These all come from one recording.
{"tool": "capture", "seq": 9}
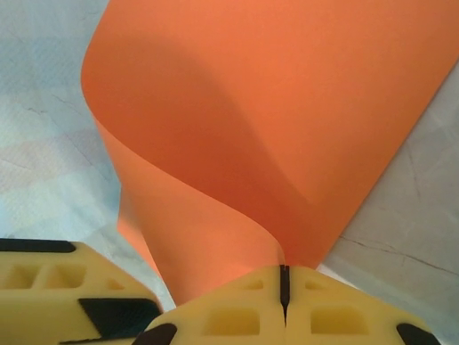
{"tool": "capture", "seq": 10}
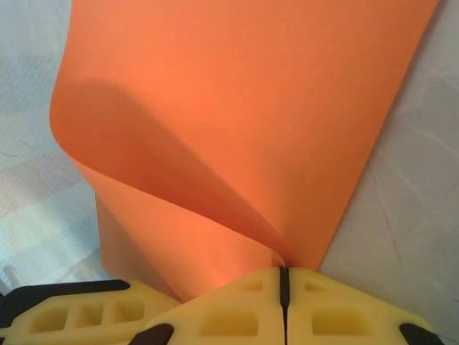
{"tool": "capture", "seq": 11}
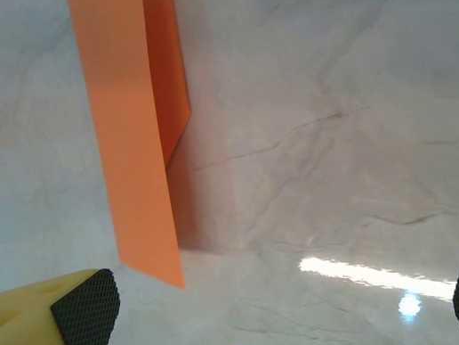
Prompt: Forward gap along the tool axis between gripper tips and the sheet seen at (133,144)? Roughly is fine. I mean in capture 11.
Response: 12 centimetres from the fingertips.

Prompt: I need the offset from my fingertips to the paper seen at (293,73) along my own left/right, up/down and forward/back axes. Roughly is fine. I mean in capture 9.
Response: 0 centimetres to the right, 5 centimetres up and 2 centimetres forward in the gripper frame.

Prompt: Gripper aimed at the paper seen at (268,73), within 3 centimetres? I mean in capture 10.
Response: No.

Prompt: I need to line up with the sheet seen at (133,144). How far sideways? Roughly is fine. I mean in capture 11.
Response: 9 centimetres to the left, roughly.

